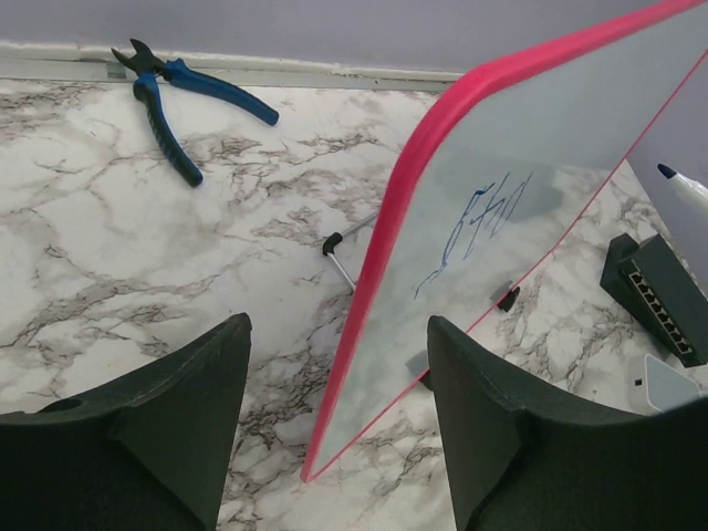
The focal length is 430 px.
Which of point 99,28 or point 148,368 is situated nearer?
point 148,368

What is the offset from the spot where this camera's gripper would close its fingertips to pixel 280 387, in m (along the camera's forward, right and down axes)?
(0.195, -0.055, 0.074)

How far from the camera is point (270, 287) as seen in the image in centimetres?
37.3

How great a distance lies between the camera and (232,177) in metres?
0.398

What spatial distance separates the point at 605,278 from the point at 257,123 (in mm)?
489

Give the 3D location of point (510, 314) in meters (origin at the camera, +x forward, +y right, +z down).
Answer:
(0.487, 0.172, 0.050)

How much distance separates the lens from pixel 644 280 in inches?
21.65

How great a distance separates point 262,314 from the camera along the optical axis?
0.361m

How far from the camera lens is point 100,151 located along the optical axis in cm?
35.3

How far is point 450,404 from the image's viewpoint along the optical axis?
115 mm

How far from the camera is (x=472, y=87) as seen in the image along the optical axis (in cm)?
9.4

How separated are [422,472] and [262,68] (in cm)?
44.3

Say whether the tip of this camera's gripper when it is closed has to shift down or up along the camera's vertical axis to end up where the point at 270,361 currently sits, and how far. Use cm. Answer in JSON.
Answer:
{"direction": "down", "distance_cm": 5.4}

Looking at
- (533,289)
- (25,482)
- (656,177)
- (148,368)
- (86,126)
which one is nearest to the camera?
(25,482)

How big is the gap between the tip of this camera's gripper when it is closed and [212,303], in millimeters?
225

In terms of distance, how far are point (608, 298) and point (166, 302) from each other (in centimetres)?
54.8

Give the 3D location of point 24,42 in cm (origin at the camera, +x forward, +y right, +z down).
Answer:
(36.3, -28.2, -19.3)

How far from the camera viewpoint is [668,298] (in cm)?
55.4

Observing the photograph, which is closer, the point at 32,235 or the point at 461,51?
the point at 32,235

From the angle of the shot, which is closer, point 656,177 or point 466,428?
point 466,428

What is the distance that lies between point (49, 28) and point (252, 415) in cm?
36.4

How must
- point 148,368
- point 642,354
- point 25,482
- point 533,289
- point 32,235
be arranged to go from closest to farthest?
point 25,482 → point 148,368 → point 32,235 → point 533,289 → point 642,354

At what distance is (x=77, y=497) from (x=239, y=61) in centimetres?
48.3

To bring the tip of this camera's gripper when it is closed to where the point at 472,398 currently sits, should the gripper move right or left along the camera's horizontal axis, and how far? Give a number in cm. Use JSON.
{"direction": "right", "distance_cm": 3.2}

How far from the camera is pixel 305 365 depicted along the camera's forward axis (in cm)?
36.0

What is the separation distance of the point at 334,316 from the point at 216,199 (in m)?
0.148

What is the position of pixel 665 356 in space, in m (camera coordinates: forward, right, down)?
(0.587, 0.421, 0.118)
